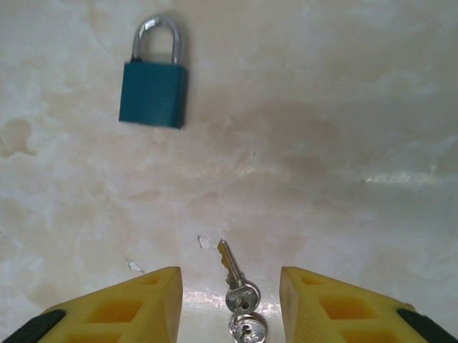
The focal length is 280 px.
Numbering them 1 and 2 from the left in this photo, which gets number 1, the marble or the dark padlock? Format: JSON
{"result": "the dark padlock"}
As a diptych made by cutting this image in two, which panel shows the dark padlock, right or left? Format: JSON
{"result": "left"}
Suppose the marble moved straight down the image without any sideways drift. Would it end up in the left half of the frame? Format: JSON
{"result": "no"}
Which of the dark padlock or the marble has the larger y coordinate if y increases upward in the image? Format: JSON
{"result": "the dark padlock"}
